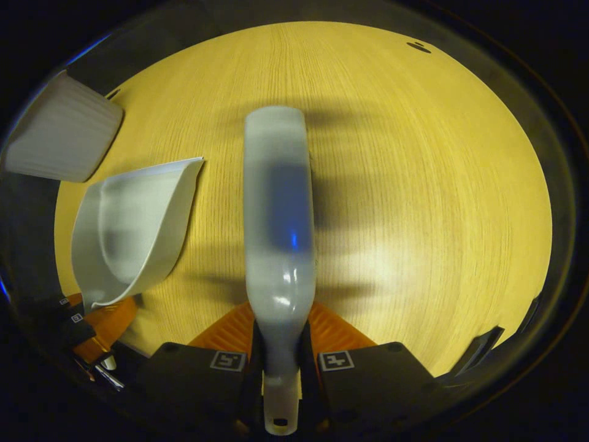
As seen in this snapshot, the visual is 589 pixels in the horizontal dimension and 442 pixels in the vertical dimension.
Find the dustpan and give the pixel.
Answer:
(132,227)

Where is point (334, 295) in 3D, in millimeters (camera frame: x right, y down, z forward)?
(31, 63, 137)

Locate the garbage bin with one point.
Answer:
[59,144]

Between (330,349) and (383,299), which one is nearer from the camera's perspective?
(330,349)

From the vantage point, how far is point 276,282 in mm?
81

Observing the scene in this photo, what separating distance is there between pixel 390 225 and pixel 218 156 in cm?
14.9

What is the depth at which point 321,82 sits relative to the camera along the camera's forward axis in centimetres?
14.0

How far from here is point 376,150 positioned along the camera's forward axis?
136 millimetres

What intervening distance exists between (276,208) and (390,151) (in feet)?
0.38

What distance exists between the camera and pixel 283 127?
0.09 metres

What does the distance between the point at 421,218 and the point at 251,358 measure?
0.506 ft

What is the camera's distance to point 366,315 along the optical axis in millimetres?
135

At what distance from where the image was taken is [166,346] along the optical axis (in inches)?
2.20

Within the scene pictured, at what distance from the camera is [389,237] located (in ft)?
0.44

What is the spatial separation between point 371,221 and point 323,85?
14.5cm

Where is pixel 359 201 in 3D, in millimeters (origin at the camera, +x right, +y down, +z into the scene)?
(48, -16, 137)

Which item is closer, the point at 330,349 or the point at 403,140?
the point at 330,349

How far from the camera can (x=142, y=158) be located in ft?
0.50
